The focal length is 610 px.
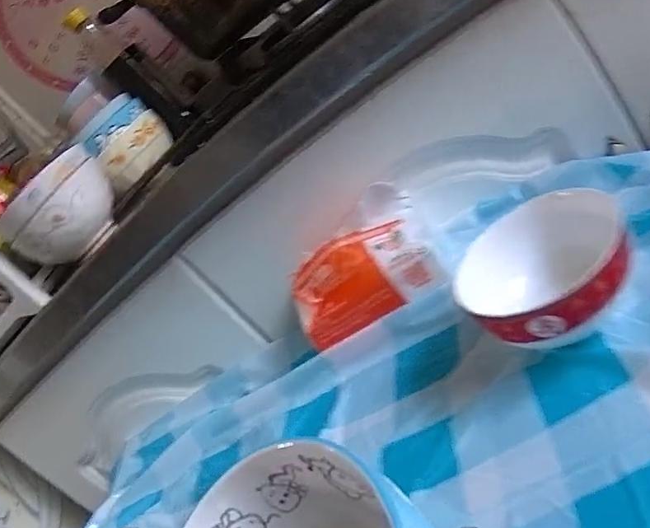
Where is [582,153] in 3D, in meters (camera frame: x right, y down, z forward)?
(0.217, -0.102, 0.492)

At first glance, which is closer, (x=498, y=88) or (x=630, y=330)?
(x=630, y=330)

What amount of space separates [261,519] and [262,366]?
0.395 m

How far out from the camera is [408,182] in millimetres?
513

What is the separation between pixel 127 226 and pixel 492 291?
1.034 feet

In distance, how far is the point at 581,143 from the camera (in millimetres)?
488

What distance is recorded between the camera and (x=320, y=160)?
0.510 metres

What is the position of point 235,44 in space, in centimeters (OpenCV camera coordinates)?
(-9.5, -24.7, 65.0)

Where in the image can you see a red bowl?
(544, 281)

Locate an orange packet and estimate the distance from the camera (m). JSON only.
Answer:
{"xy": [354, 289], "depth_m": 0.465}

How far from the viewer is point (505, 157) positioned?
0.500 metres

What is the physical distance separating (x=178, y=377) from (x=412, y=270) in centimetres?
29.7

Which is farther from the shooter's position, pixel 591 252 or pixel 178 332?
pixel 178 332

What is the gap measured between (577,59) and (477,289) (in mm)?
235

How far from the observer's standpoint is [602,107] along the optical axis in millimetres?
472

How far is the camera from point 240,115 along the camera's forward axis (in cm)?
47.2

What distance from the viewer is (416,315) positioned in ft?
1.500

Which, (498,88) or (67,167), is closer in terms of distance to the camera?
(498,88)

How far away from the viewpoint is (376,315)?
467 millimetres
